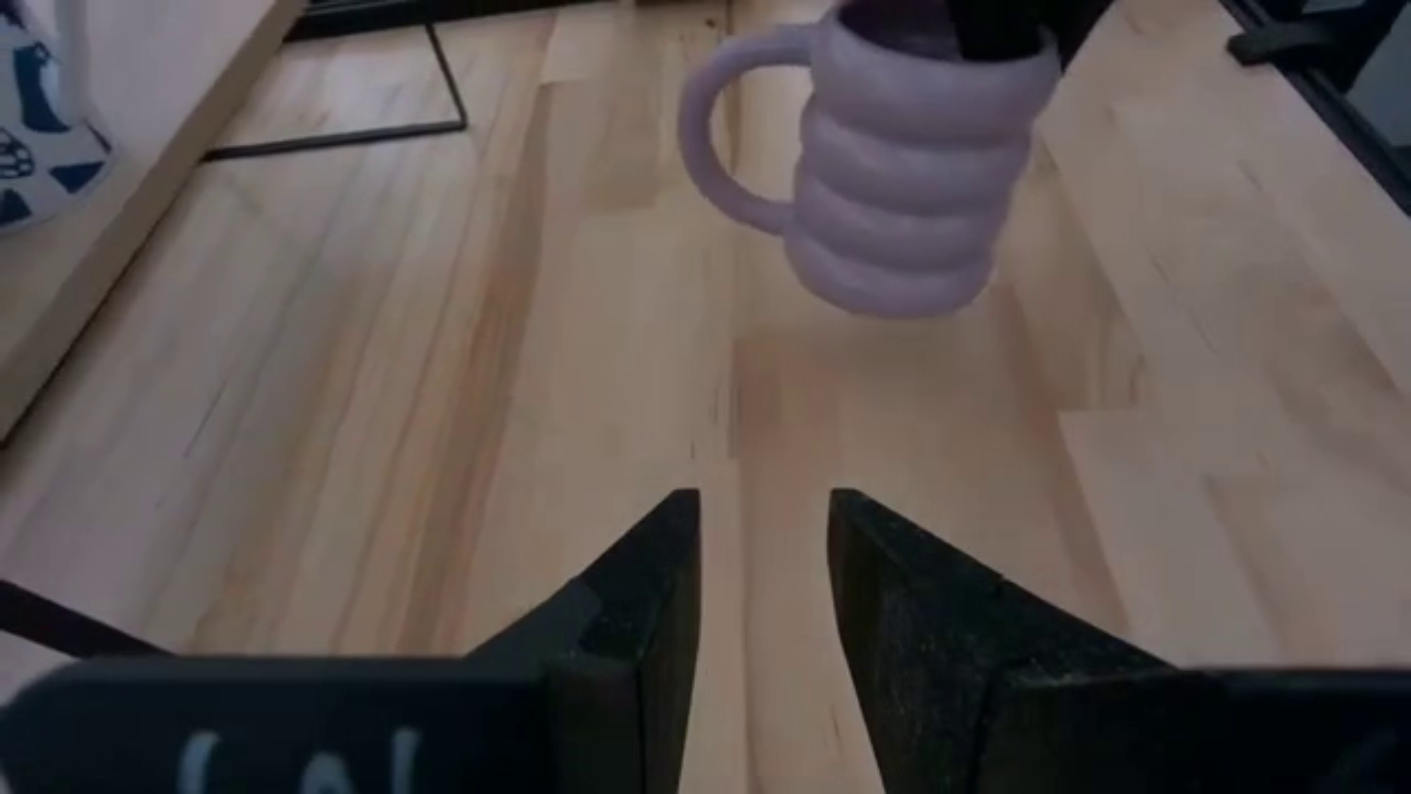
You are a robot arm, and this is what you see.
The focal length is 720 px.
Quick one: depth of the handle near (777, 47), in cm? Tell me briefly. The handle near (777, 47) sits 24.5 cm from the camera.
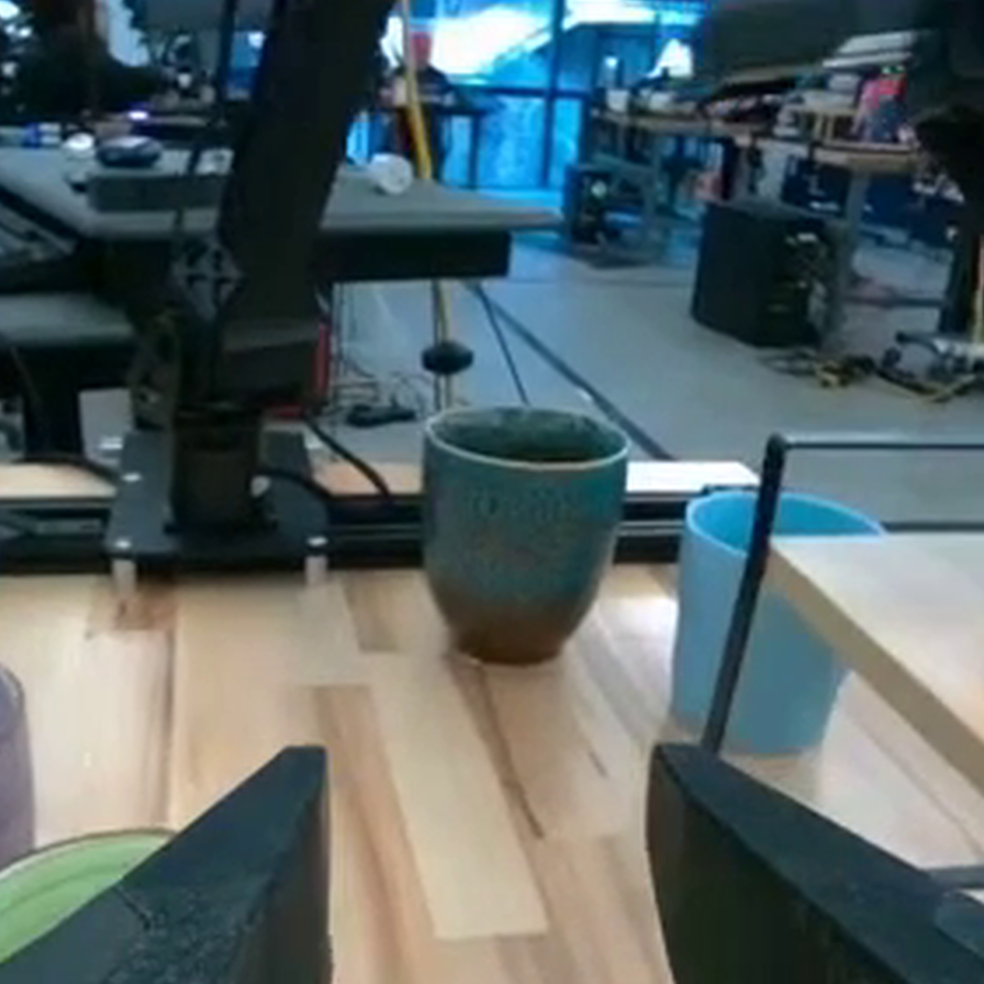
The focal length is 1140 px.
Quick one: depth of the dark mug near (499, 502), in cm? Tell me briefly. The dark mug near (499, 502) sits 52.3 cm from the camera.
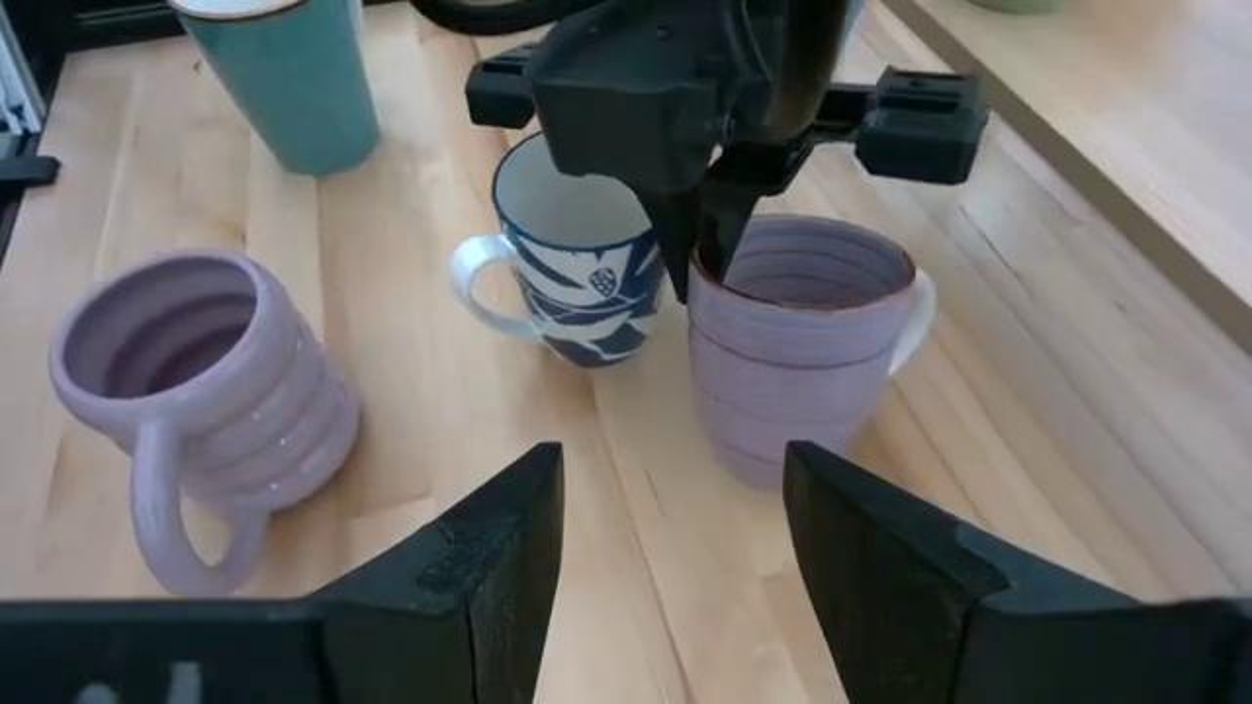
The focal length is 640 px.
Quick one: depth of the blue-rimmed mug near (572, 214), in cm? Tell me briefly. The blue-rimmed mug near (572, 214) sits 29.7 cm from the camera.
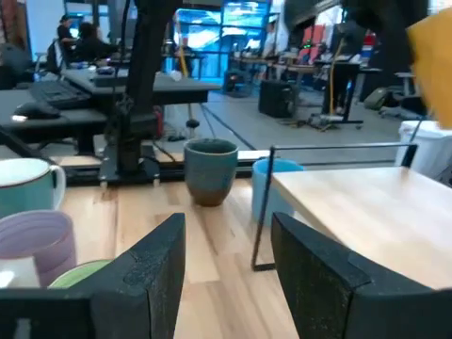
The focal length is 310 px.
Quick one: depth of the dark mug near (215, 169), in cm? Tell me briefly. The dark mug near (215, 169) sits 53.0 cm from the camera.
